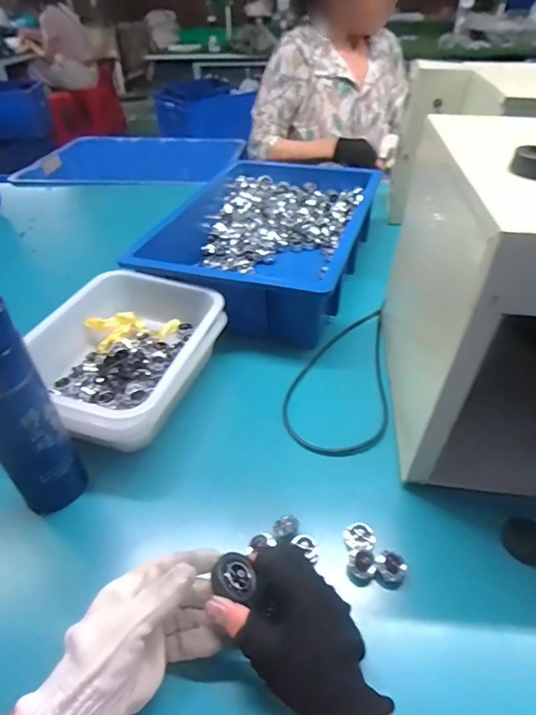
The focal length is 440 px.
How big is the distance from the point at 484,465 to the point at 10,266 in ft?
4.042

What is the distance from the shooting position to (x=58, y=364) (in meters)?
0.564

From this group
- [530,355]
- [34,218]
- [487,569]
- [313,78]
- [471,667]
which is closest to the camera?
[471,667]

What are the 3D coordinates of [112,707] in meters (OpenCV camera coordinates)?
(-0.103, 0.231, 0.292)

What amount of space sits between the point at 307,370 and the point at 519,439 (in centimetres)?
26.4

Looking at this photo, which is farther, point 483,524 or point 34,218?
point 34,218

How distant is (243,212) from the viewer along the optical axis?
913mm

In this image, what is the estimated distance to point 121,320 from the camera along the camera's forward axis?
624 mm

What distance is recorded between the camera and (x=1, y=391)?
36.3 centimetres

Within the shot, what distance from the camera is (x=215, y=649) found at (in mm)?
337

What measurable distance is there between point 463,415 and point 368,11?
125.6 centimetres

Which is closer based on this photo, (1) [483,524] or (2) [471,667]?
(2) [471,667]

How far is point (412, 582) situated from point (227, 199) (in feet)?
2.553

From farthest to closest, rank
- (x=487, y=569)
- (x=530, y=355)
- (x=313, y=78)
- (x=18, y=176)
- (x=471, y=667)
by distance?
(x=18, y=176) → (x=313, y=78) → (x=530, y=355) → (x=487, y=569) → (x=471, y=667)

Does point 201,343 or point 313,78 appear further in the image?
point 313,78

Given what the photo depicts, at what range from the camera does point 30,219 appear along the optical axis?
1129 millimetres

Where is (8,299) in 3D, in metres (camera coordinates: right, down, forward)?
(-0.774, -0.173, 1.318)

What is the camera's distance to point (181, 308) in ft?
2.239

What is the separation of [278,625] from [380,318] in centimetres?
47.9

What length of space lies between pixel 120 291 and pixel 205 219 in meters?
0.358

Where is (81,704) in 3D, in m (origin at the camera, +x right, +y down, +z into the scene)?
(-0.118, 0.219, 0.279)

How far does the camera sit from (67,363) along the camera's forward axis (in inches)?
22.68

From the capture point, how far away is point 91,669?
285 mm
